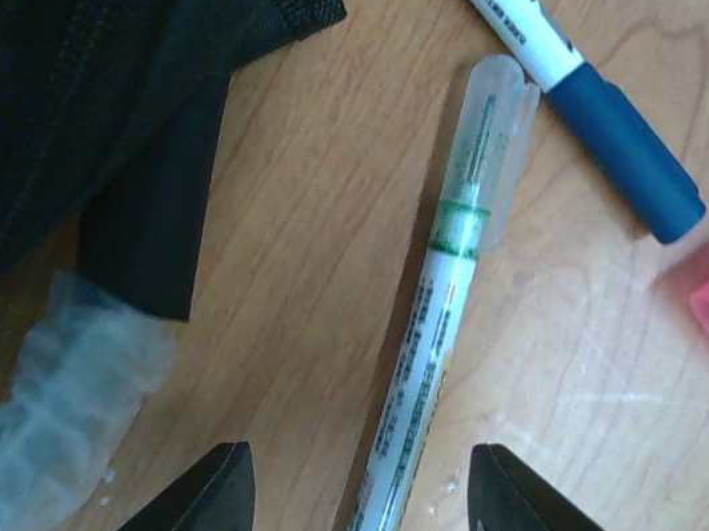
**What is the depth value of the green-banded pen near x=437, y=365? A rough figure will do.**
113mm

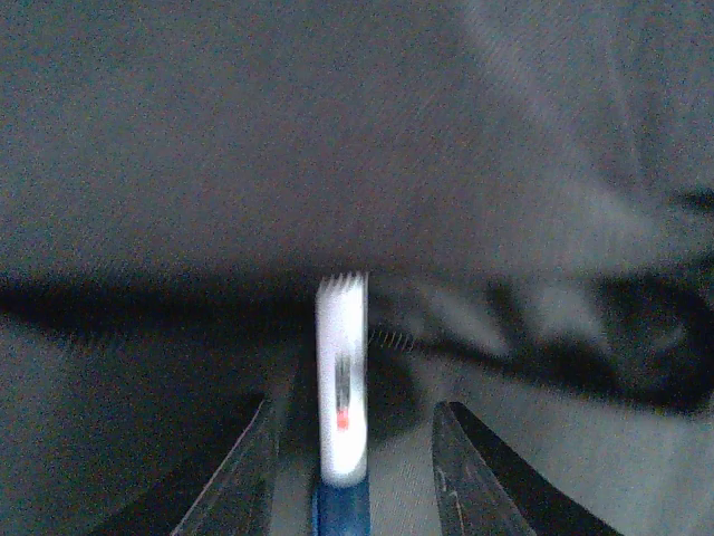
**What is the depth value of the spot at pixel x=445, y=479? A rough figure will do.**
91mm

